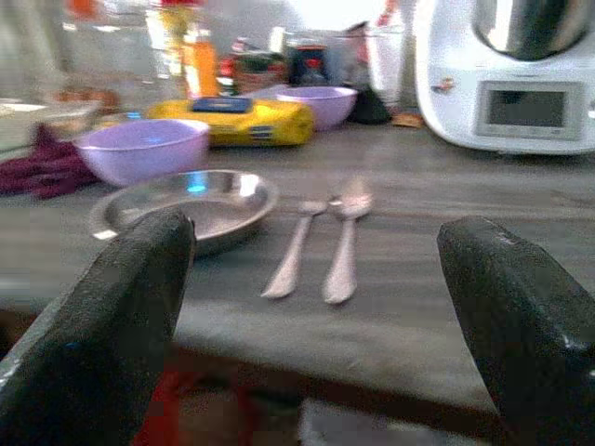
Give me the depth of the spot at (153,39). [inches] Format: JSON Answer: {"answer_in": 32.7}
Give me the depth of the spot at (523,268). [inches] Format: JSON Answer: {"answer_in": 2.7}
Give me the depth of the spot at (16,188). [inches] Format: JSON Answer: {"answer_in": 17.3}
